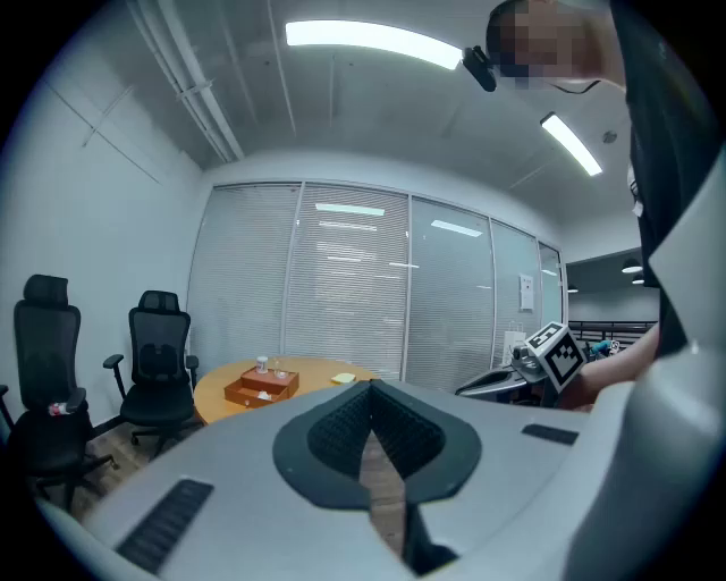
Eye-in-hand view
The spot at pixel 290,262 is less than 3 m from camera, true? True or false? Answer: true
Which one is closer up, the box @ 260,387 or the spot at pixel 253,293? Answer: box @ 260,387
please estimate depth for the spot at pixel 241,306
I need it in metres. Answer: 1.330
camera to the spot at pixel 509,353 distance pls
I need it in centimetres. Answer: 104.6
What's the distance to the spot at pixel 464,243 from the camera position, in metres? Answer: 1.641
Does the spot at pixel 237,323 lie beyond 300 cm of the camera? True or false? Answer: false
